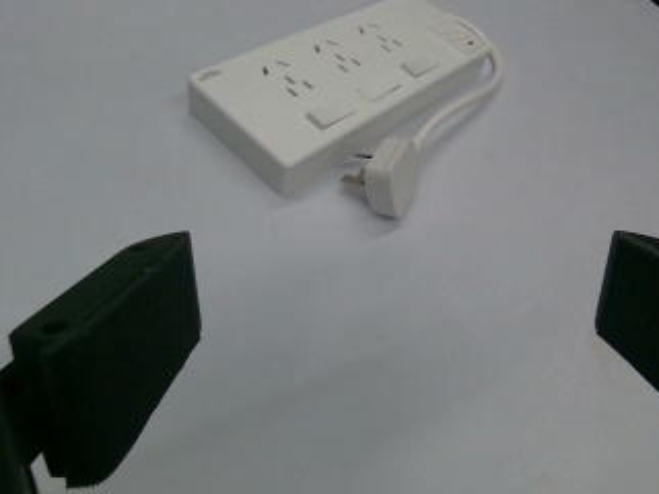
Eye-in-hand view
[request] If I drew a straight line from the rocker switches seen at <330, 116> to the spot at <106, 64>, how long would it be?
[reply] 5.8in.
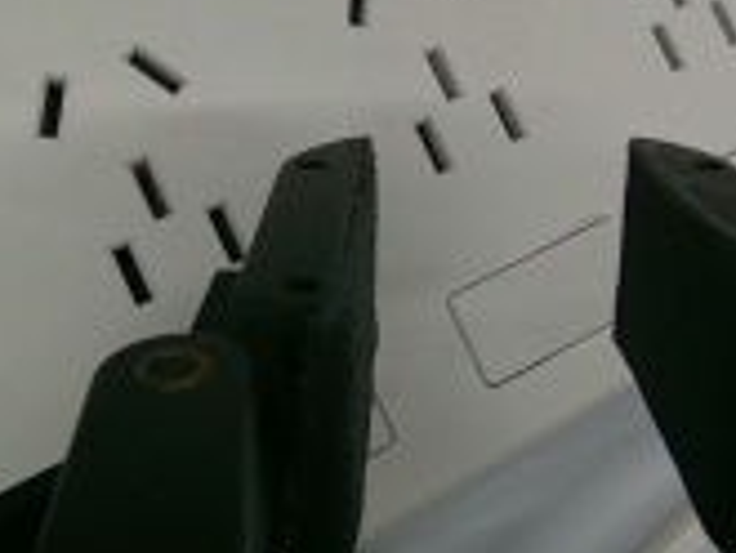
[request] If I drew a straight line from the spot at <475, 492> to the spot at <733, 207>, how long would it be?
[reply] 3.0in.
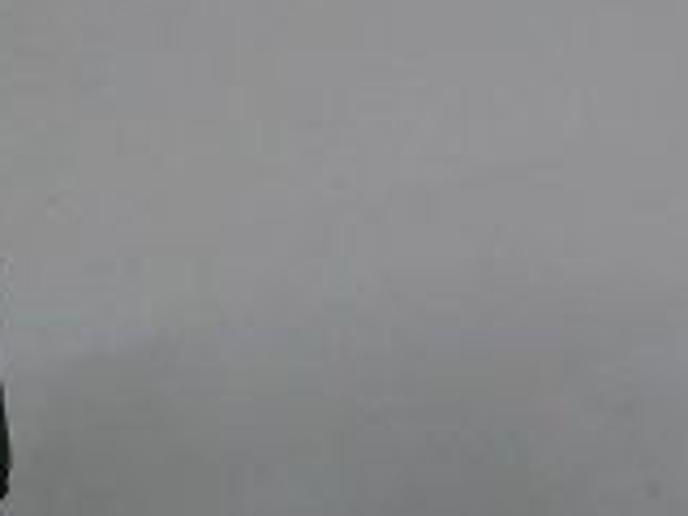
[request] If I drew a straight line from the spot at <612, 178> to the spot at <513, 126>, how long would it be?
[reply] 0.8in.
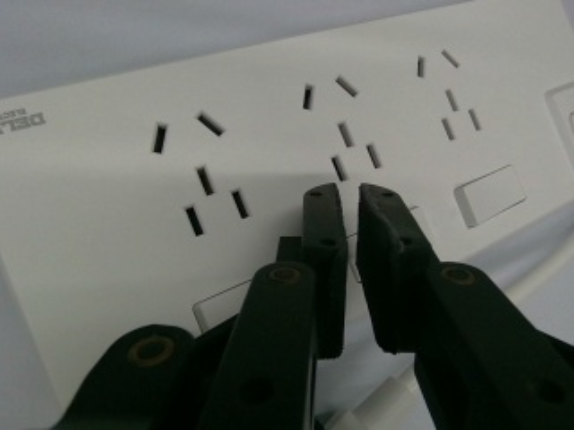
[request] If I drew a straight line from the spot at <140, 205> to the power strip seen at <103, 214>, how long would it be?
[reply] 0.3in.
